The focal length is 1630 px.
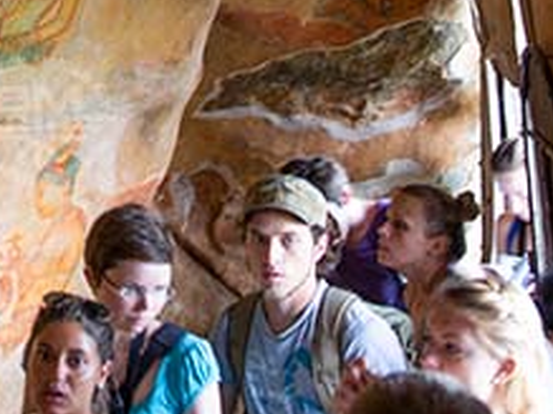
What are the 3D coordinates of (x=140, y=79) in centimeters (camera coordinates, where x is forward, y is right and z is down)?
(1084, -90, -85)

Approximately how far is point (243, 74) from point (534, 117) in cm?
605

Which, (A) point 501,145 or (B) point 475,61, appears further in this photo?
(B) point 475,61

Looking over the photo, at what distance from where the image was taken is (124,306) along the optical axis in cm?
446

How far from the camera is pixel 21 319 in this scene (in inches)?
410

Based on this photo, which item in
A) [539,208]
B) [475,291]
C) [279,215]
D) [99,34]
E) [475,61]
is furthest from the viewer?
[475,61]

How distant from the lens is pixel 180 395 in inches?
166

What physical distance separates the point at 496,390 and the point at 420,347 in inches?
8.3

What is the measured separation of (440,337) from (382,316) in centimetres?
168

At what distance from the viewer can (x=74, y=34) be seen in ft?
33.0

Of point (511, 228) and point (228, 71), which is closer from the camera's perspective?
point (511, 228)

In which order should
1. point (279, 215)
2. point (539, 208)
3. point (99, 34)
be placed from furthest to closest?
1. point (99, 34)
2. point (539, 208)
3. point (279, 215)

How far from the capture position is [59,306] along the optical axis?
393 cm

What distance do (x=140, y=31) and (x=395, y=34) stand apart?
2.28m

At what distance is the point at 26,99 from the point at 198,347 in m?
5.98

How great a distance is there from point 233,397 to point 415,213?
34.8 inches

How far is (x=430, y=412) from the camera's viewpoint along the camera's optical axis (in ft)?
8.34

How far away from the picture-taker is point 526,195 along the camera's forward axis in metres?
6.87

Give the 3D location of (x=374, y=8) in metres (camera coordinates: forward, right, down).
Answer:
(12.10, 0.72, -1.46)

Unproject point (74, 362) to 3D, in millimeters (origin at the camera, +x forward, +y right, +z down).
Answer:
(3834, -474, 368)

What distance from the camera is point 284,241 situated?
469 centimetres

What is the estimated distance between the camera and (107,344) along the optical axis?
3.95 metres

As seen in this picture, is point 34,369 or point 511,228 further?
point 511,228
